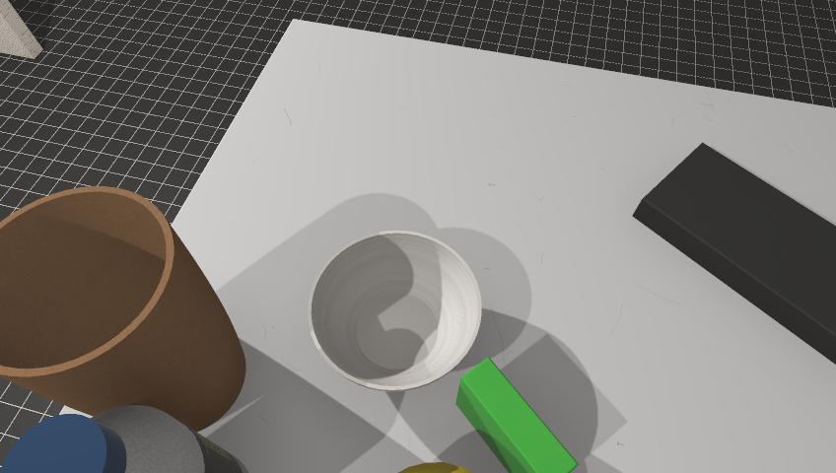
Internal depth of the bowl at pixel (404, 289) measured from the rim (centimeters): 3.4
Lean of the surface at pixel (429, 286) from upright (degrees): 39
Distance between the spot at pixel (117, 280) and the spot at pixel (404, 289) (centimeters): 14.7
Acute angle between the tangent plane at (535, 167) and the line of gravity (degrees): 90
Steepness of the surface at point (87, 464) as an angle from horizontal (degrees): 0
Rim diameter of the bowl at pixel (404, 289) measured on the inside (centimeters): 8.4
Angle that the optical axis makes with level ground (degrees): 58
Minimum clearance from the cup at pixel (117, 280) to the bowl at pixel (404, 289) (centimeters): 3.7
